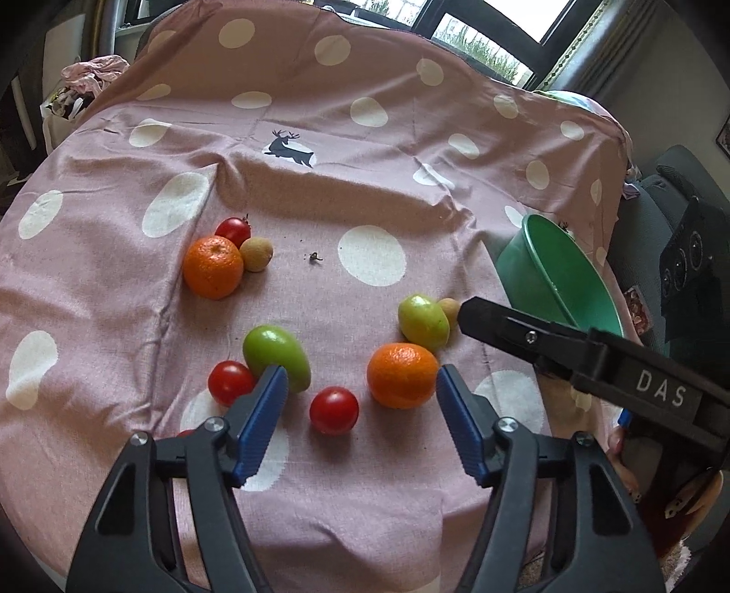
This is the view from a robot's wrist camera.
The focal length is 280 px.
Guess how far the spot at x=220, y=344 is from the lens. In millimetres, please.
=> 163
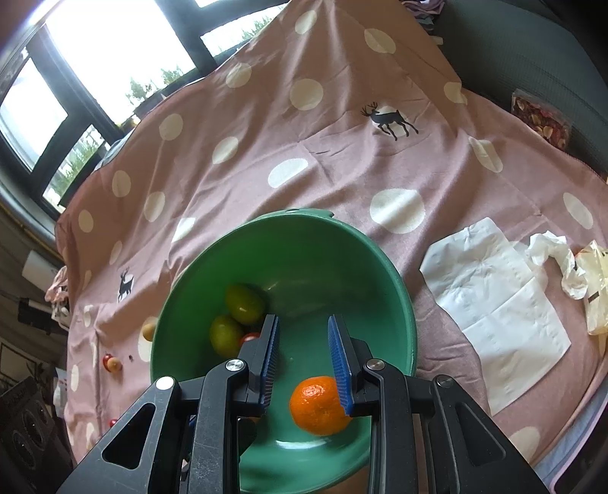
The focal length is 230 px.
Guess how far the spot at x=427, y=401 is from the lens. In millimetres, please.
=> 60
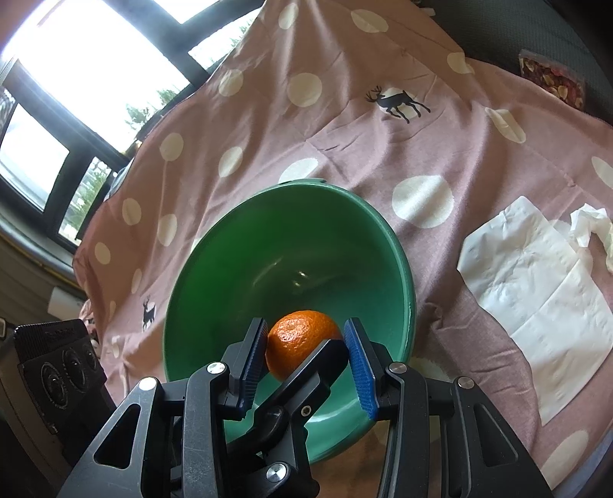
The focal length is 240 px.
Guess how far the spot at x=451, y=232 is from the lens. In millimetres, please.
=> 165
